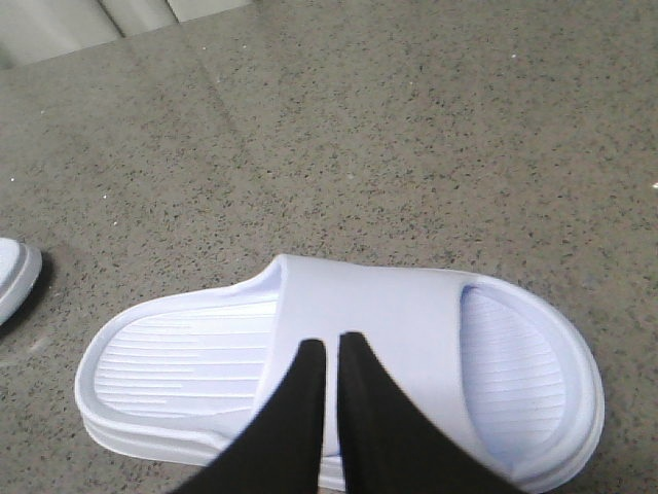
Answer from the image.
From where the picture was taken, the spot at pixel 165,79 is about 49.6 centimetres away.
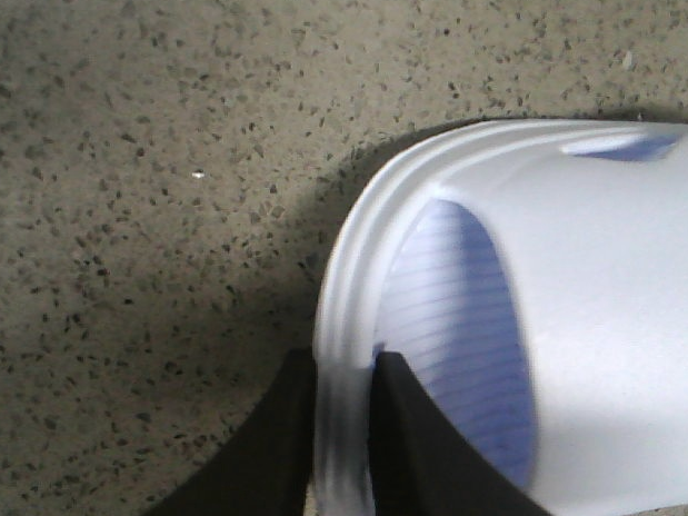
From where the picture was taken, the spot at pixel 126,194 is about 13.1 centimetres away.
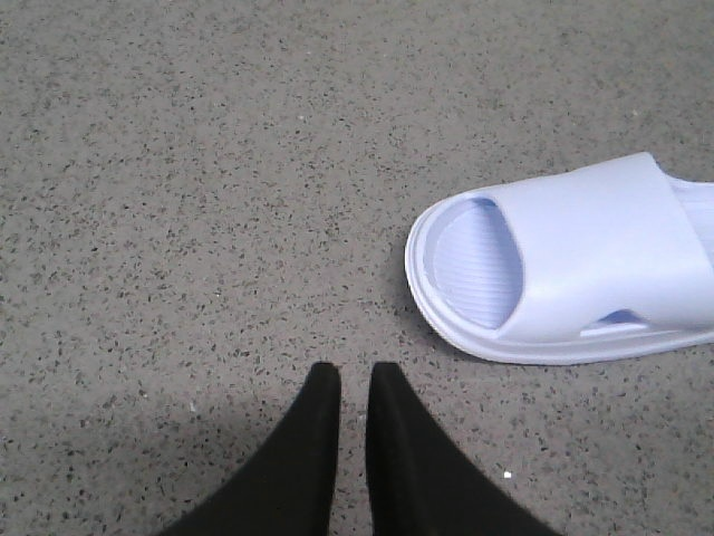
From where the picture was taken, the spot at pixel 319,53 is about 37.4 centimetres away.
